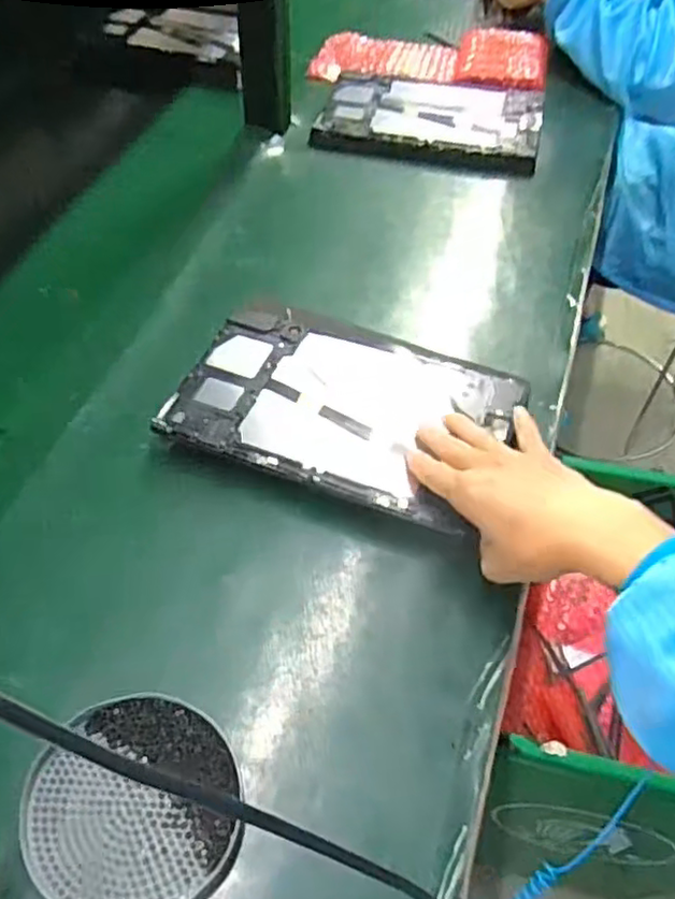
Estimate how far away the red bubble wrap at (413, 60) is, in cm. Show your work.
Endpoints: (315, 54), (548, 62)
True span ≈ 27.9 cm
Span in pixels = √((548 - 315)² + (62 - 54)²) = 233 px
Focal length ≈ 700 px
Distance = focal length · true span / span in pixels = 700 · 27.9 / 233 = 83.8 cm
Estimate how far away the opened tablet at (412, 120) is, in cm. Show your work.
Endpoints: (315, 117), (540, 135)
True span ≈ 25.0 cm
Span in pixels = √((540 - 315)² + (135 - 117)²) = 226 px
Distance = focal length · true span / span in pixels = 700 · 25.0 / 226 = 77.4 cm
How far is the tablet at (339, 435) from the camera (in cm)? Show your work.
Endpoints: (212, 340), (509, 440)
True span ≈ 23.4 cm
Span in pixels = √((509 - 212)² + (440 - 340)²) = 313 px
Distance = focal length · true span / span in pixels = 700 · 23.4 / 313 = 52.3 cm
